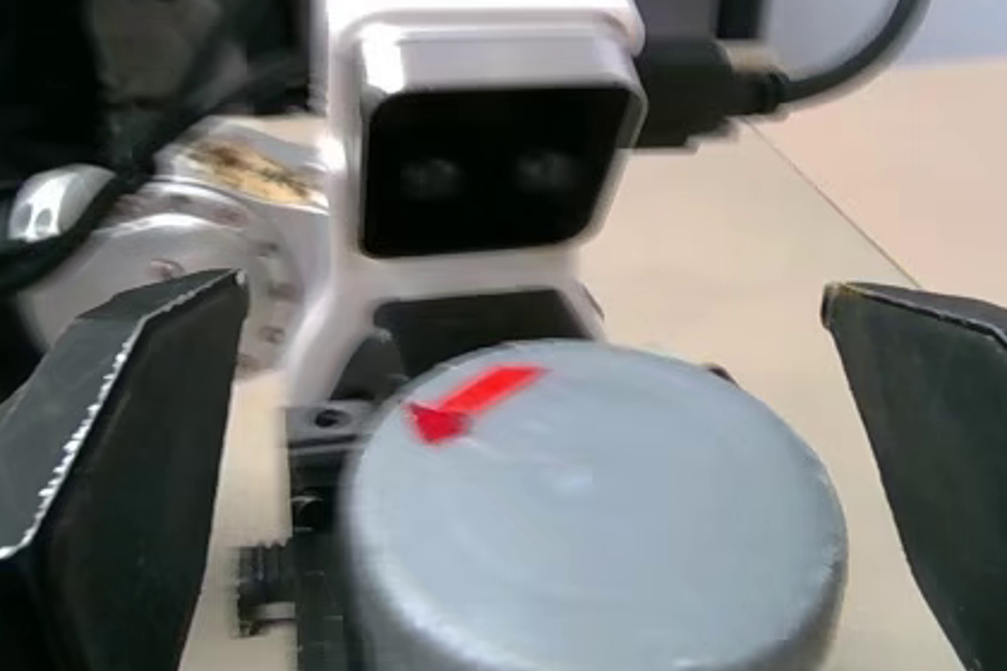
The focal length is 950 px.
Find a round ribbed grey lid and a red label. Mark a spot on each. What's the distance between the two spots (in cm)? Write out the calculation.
Round ribbed grey lid: at (607, 552), depth ≈ 8.4 cm
Red label: at (442, 422), depth ≈ 10.1 cm
Difference in the image plane ≈ 1.7 cm
Depth difference = 10.1 - 8.4 = 1.7 cm
Total distance = √(difference in the image plane² + depth difference²) = √(1.7² + 1.7²) = 2.4 cm
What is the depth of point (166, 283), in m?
0.092
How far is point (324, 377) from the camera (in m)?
0.163
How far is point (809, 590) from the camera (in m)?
0.086
